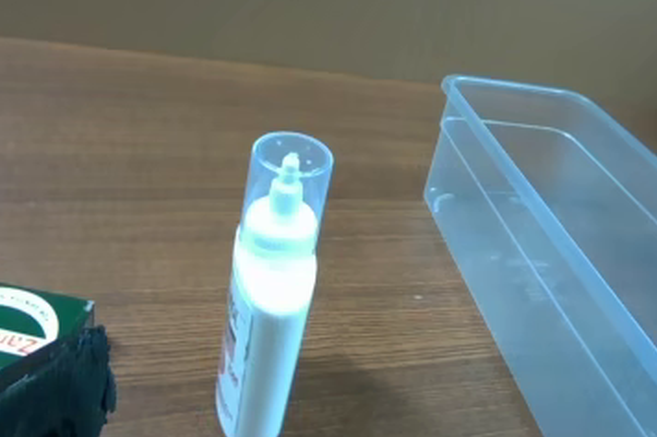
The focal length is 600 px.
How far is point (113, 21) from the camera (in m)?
0.549
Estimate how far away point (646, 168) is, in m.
0.417
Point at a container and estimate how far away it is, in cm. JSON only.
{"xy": [609, 305], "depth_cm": 26.0}
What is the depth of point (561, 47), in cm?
71.3
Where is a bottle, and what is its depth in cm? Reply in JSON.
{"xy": [274, 271], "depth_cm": 21.5}
